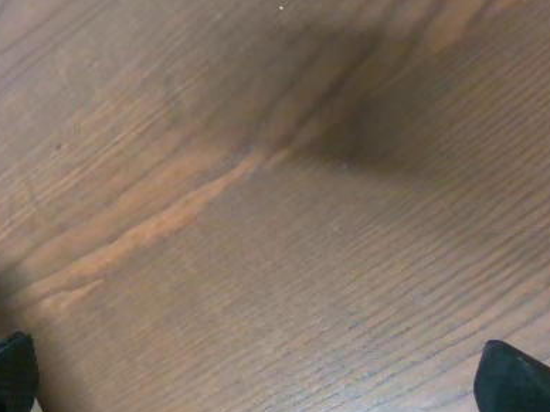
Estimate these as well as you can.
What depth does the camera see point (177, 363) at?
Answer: 287 millimeters
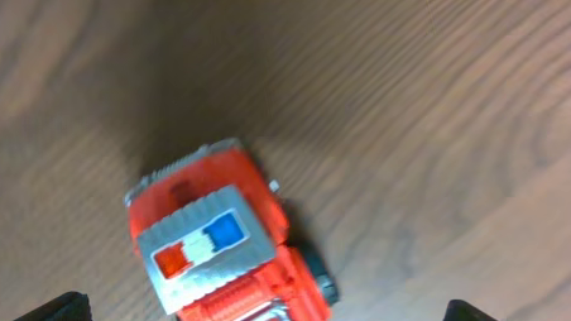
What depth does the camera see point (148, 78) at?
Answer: 197 millimeters
